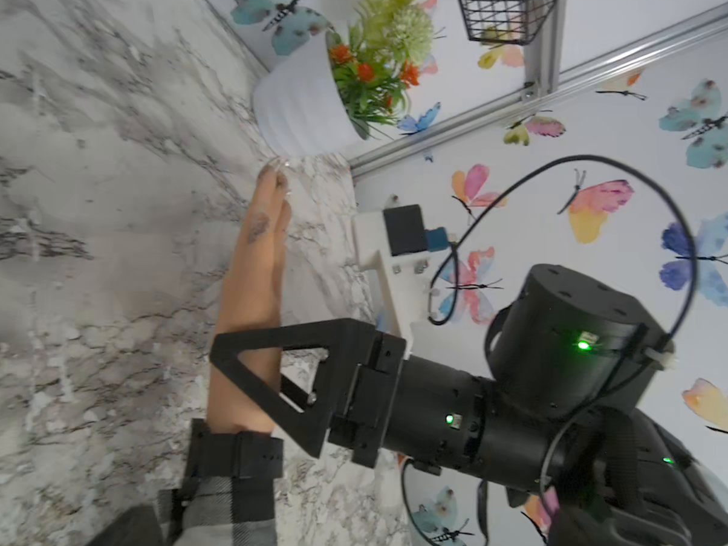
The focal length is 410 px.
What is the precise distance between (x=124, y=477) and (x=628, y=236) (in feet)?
2.644

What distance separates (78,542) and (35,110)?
0.247 meters

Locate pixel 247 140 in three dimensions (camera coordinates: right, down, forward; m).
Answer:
(-0.147, -0.153, 0.511)

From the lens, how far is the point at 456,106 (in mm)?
838

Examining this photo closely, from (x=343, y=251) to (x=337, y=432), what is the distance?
1.853 ft

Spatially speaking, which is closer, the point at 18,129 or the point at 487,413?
the point at 487,413

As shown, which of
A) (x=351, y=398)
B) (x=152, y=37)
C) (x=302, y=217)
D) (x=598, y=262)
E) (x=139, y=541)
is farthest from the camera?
(x=598, y=262)

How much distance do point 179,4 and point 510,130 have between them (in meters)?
0.629

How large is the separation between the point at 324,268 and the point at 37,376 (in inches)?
17.70

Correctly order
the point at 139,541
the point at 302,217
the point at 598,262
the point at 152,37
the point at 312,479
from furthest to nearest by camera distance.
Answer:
the point at 598,262, the point at 302,217, the point at 312,479, the point at 152,37, the point at 139,541

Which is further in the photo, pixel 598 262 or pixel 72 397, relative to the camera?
pixel 598 262

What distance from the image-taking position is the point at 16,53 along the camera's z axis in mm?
255

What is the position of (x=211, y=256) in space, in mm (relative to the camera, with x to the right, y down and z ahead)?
(-146, -14, 386)

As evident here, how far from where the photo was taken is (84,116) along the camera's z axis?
0.958 ft

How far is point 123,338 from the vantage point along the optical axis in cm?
27.4

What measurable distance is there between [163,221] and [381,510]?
0.528m

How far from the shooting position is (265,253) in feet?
0.787

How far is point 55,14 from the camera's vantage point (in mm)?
291

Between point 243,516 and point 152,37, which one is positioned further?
point 152,37

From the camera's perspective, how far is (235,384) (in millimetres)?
190

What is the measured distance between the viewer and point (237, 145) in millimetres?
485

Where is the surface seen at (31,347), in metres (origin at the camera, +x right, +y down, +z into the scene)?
(-0.186, 0.039, 0.219)

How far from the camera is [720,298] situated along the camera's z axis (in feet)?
2.154
